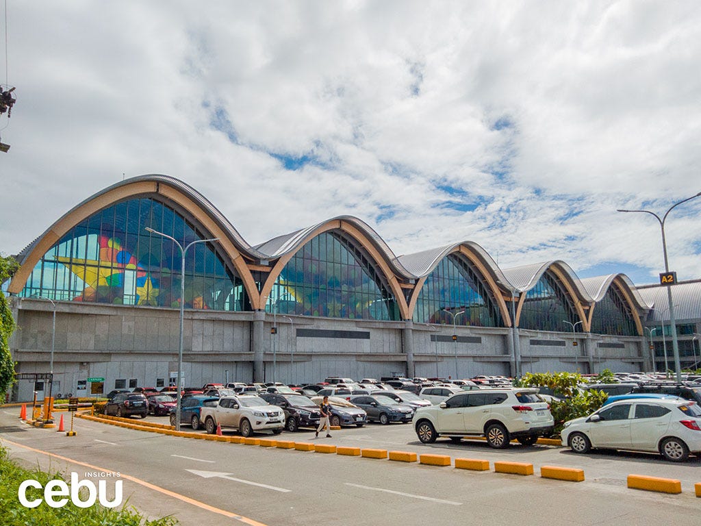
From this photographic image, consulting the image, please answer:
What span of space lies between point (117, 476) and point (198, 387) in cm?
3988

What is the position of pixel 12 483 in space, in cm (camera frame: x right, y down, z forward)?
(-519, 338, 846)

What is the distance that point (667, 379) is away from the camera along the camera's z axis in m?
45.3

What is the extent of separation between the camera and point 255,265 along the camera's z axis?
184 ft

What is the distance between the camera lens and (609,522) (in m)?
8.04

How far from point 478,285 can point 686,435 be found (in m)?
63.1

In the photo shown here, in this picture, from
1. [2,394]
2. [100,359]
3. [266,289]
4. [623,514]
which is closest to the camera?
[623,514]

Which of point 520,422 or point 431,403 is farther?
point 431,403

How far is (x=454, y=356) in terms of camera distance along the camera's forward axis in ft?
234

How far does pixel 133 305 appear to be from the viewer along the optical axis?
48469mm

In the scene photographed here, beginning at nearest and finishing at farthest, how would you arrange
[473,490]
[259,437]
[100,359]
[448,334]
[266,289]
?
[473,490] < [259,437] < [100,359] < [266,289] < [448,334]

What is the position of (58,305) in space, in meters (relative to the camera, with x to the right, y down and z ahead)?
(-23.67, 3.47, 44.69)

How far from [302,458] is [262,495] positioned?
5.52 m

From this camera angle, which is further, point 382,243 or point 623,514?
point 382,243

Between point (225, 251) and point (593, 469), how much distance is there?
45975 mm

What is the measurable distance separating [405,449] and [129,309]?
3742 cm

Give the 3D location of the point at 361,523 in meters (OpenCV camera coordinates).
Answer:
(0.16, 3.91, 8.27)

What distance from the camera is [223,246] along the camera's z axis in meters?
54.4

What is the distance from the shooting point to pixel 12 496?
7348mm

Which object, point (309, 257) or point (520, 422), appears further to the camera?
point (309, 257)

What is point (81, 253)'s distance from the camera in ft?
154

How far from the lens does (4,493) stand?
7367 mm

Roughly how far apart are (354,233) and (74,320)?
3020 centimetres
